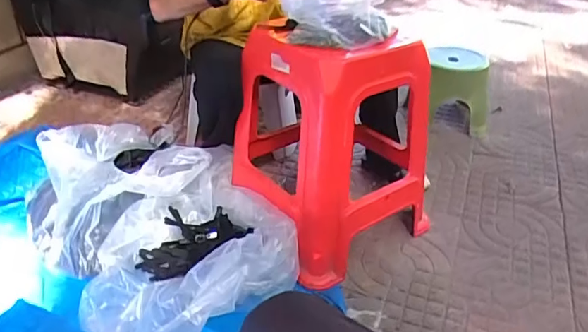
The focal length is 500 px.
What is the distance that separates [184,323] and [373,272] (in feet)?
1.528

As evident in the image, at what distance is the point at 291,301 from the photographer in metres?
0.499

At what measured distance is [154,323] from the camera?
0.871 meters

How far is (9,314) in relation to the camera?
1.011 metres

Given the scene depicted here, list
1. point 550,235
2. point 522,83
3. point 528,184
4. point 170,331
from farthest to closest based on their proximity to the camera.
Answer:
point 522,83, point 528,184, point 550,235, point 170,331

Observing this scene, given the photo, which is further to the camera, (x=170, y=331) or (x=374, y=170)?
(x=374, y=170)

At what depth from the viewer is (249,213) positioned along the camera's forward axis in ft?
3.931

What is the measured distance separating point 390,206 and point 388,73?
31.6 cm

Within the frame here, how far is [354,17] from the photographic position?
0.969 m

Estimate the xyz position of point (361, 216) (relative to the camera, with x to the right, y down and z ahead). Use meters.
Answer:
(0.146, 0.109, 1.083)

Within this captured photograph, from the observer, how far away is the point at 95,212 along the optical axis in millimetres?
1124

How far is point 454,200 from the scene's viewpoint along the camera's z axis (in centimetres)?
141.2

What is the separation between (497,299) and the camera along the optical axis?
1.084 metres

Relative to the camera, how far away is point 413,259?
46.12 inches

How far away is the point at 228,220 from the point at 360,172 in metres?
0.513

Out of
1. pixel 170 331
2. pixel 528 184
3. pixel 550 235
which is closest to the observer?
pixel 170 331

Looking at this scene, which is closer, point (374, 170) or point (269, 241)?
point (269, 241)

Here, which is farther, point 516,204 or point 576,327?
point 516,204

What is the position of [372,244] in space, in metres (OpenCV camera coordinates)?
(0.191, 0.189, 1.212)

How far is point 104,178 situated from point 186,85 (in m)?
1.037

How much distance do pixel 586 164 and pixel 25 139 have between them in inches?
65.88

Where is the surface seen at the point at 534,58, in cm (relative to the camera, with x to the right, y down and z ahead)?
(112.2, -50.1, 232.8)

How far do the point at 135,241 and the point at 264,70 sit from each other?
18.75 inches
